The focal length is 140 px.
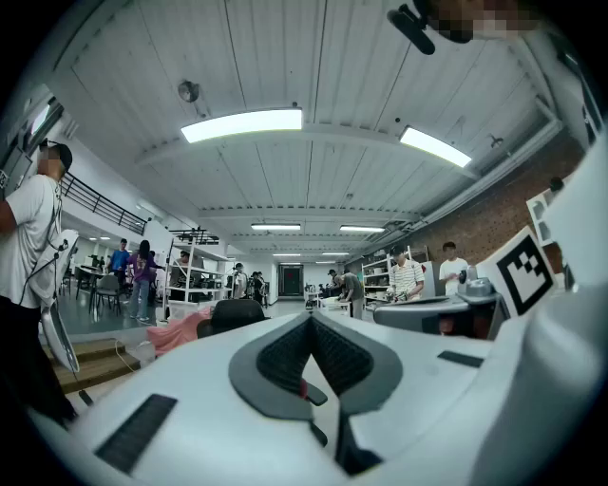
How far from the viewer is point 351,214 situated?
3.260 metres

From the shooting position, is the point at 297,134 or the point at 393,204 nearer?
the point at 297,134

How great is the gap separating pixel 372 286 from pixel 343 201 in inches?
131.67

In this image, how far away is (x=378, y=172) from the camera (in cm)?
209.8

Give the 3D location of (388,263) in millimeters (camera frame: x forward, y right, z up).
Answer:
(3971, 2488, -660)

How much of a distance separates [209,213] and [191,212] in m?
0.442

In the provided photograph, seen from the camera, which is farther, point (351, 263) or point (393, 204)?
point (351, 263)

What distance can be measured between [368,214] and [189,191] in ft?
13.125

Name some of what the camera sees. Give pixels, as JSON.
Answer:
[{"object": "white panelled ceiling", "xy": [313, 67]}]

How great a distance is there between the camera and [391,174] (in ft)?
6.894

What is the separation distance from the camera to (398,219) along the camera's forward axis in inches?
130.27

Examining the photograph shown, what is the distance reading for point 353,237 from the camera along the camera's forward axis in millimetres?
4719

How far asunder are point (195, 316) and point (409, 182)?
3862 mm

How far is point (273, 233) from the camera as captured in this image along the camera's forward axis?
447.9 centimetres

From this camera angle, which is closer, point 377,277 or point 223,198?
point 223,198

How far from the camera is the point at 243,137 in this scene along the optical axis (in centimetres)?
130.0

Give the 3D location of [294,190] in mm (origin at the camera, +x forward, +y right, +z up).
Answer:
(2611, -218, 969)

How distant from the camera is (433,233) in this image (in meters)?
2.940
